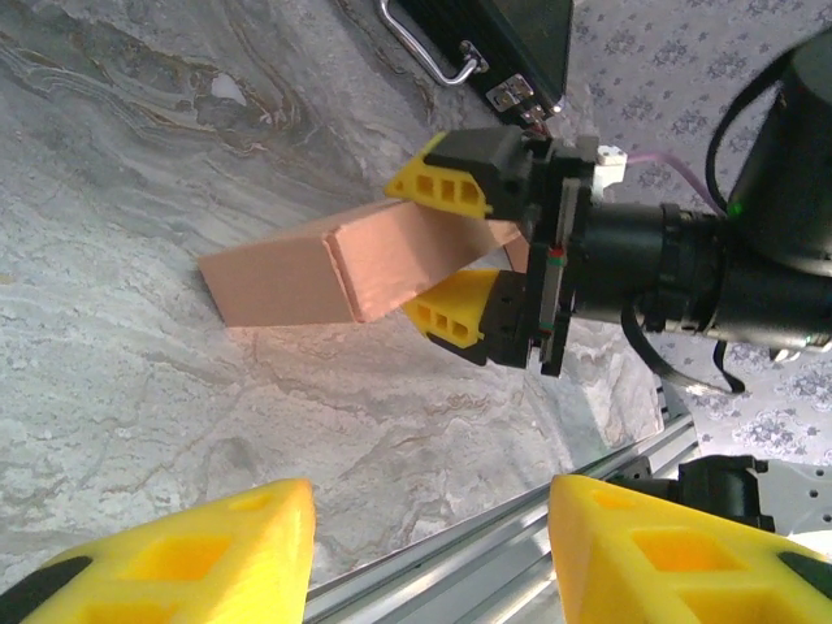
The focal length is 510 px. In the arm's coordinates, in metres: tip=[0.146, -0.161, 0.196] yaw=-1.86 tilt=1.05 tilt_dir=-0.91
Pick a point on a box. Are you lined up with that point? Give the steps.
Box: pixel (300, 267)
Where the gripper would land if lowered vertically: (116, 494)
Error right in the image ≈ 0.031 m
Error up in the image ≈ 0.092 m
Image right, in the arm's axes = (cos(yaw), sin(yaw)) = (cos(-1.86), sin(-1.86)) = (-0.285, -0.958)
Image up, in the arm's axes = (-sin(yaw), cos(yaw)) = (0.958, -0.285)
Move = error right × image right + error up × image up = 0.031 × (-0.285, -0.958) + 0.092 × (0.958, -0.285) = (0.079, -0.056) m
Target = tip + move = (0.146, -0.161) + (0.079, -0.056) = (0.225, -0.217) m
Length of the move = √(0.079² + (-0.056)²) = 0.097 m
Lined up (within 0.02 m)? 0.097 ≥ 0.02, so no
